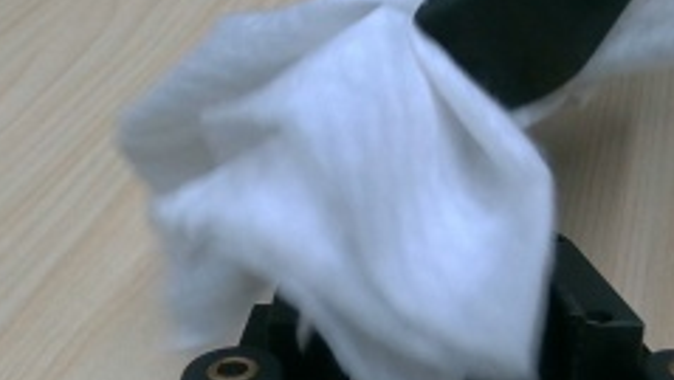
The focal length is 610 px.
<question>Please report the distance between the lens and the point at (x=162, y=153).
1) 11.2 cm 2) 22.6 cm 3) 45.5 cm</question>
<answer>1)</answer>
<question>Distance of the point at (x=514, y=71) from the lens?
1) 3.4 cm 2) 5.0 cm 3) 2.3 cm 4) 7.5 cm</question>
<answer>4)</answer>
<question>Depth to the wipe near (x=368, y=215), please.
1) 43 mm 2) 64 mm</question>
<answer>2)</answer>
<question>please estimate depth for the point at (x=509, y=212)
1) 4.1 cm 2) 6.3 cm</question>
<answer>2)</answer>
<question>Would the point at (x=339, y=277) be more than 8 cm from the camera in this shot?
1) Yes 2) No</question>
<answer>2)</answer>
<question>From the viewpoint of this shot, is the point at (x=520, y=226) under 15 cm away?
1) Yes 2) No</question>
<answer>1)</answer>
